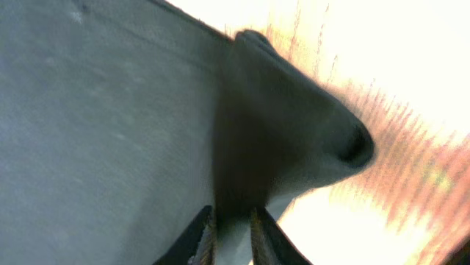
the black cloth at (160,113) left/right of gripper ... left
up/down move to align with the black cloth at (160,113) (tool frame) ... 2.4 cm up
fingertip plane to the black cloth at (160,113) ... 5.5 cm
